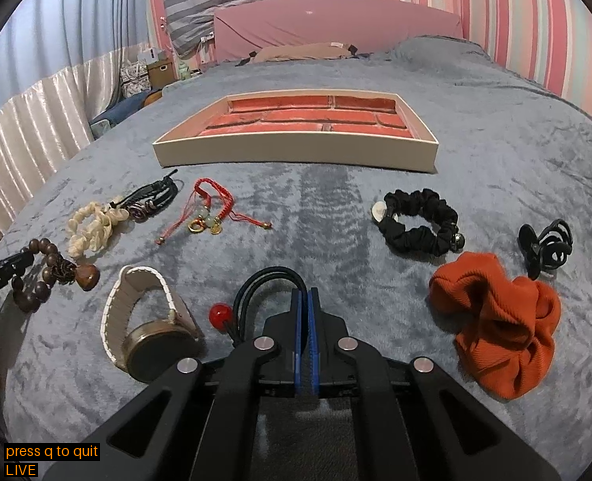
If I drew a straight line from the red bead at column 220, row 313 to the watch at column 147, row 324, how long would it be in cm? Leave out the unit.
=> 4.1
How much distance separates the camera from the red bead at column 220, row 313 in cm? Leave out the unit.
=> 12.3
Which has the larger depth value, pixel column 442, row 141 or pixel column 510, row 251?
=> pixel column 442, row 141
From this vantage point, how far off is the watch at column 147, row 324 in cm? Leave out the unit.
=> 9.6
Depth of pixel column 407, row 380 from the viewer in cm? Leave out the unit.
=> 6.5
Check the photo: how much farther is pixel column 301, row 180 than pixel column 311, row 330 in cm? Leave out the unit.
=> 12.9
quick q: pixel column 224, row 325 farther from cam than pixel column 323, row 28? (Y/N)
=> N
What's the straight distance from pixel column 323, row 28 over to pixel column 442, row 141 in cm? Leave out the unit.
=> 175.2
